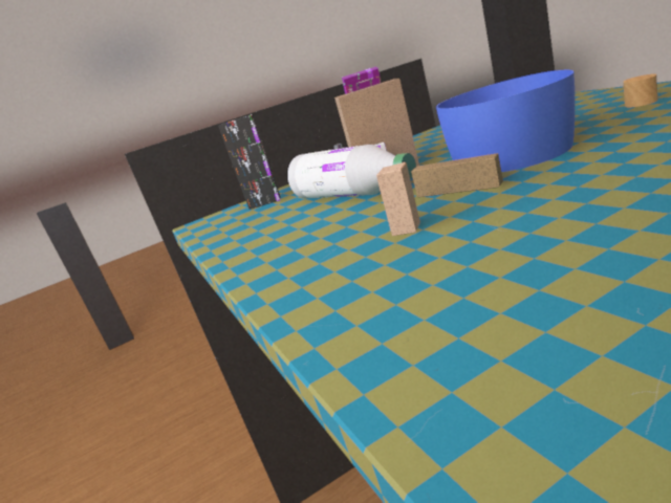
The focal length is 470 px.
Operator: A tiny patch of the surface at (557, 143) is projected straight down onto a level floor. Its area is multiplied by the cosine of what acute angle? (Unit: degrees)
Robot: 81
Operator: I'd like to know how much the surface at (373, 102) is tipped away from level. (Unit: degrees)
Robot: 90
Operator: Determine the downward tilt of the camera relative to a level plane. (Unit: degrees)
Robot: 20
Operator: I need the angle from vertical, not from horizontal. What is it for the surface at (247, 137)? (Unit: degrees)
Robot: 0
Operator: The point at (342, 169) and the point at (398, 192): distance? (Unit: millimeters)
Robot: 177
